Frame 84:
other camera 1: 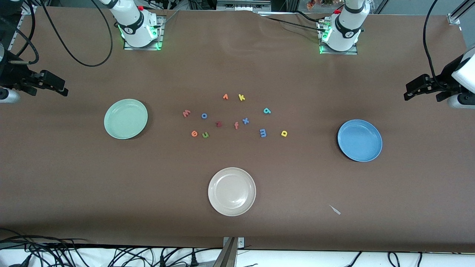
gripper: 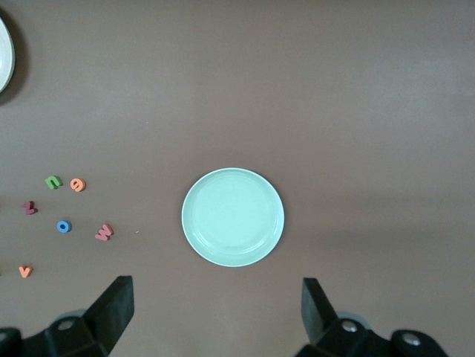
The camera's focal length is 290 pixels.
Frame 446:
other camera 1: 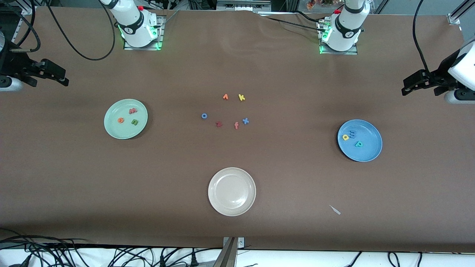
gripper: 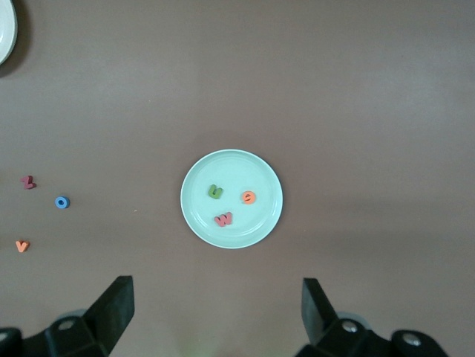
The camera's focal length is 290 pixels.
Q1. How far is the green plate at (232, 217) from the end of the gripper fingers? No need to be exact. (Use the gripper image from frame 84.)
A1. 41 cm

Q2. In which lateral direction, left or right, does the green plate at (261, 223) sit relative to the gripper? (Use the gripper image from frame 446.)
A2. Right

